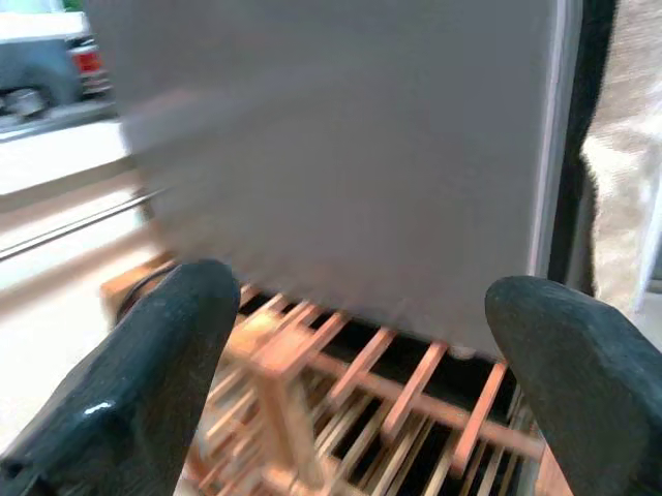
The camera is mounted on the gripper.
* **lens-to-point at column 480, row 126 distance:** 24 centimeters.
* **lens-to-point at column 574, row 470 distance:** 7 centimeters.
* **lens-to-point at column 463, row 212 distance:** 27 centimeters.
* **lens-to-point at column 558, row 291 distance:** 8 centimeters.
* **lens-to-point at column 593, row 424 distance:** 7 centimeters.
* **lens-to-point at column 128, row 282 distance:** 49 centimeters.
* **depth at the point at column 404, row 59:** 24 centimeters.
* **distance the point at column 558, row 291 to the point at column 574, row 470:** 3 centimeters.
